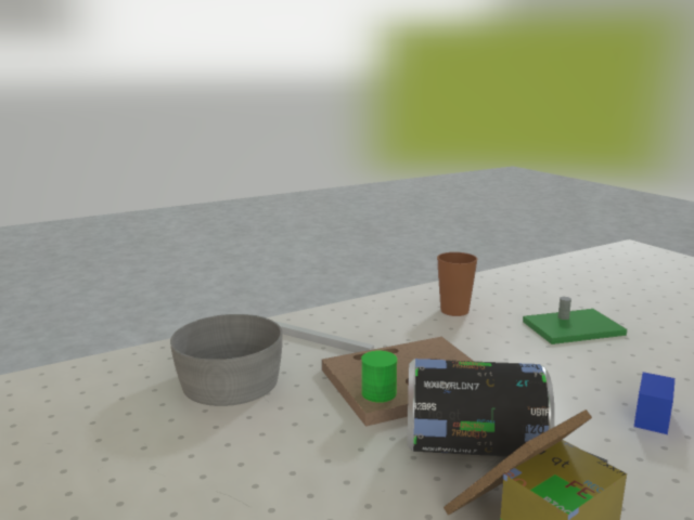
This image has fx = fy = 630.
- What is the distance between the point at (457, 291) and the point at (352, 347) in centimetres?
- 16.2 cm.
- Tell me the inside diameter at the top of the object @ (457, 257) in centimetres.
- 4.6 cm.
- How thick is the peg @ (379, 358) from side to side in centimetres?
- 3.2 cm.
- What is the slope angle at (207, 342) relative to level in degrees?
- 82 deg.
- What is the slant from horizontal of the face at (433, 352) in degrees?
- 0 deg.
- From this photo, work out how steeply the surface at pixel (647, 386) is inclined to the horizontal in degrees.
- 0 deg.
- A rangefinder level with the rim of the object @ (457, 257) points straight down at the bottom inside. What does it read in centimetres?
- 6.7 cm.
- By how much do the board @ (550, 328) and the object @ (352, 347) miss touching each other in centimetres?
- 19.8 cm.
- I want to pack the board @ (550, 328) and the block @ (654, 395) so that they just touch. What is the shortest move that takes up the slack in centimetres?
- 13.3 cm.
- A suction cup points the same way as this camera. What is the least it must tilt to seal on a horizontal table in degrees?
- 72 deg.
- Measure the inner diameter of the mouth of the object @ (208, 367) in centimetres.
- 10.4 cm.
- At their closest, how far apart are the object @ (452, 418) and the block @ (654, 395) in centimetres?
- 8.6 cm.
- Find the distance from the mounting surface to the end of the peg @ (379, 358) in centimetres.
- 3.6 cm.
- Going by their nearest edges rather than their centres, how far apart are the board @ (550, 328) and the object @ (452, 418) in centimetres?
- 17.8 cm.
